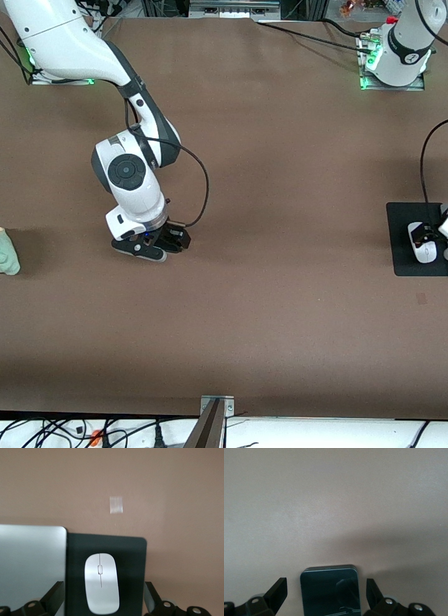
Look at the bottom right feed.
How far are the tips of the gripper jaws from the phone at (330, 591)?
16 millimeters.
